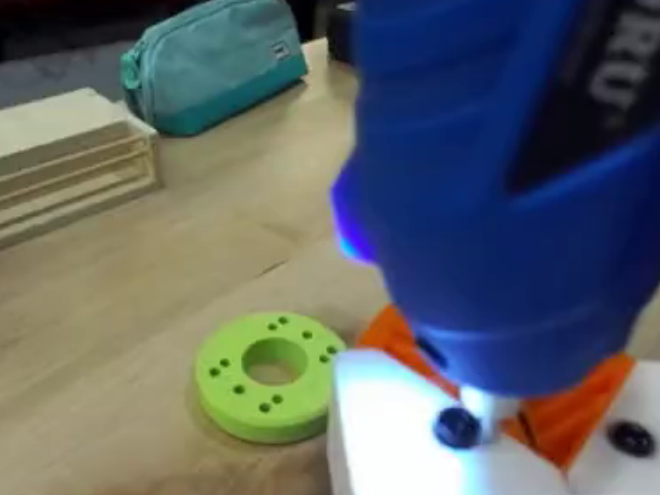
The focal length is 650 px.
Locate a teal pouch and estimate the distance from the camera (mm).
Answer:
(217,55), 638 mm

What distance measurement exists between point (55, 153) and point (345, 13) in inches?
16.33

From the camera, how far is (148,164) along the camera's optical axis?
528 millimetres

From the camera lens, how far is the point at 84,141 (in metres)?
0.508

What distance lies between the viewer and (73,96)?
56.1 centimetres

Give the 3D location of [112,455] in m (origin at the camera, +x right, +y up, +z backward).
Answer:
(-0.113, -0.108, -0.330)

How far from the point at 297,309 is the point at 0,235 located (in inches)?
8.79

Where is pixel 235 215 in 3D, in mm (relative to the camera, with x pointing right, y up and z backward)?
(-76, 25, -518)

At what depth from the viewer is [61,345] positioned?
1.284 ft

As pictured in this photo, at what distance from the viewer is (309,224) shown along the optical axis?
515mm

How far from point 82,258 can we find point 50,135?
0.350 ft

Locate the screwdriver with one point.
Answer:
(538, 142)

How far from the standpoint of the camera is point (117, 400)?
14.14 inches

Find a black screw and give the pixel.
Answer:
(456, 426)

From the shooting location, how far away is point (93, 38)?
1.488m

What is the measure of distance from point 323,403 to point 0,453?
16.8cm

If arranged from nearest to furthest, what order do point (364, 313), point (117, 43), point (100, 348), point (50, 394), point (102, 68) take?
point (50, 394) < point (100, 348) < point (364, 313) < point (102, 68) < point (117, 43)

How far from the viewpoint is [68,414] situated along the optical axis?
1.145ft

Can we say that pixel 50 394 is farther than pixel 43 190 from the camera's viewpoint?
No

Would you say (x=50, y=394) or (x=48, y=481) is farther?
(x=50, y=394)
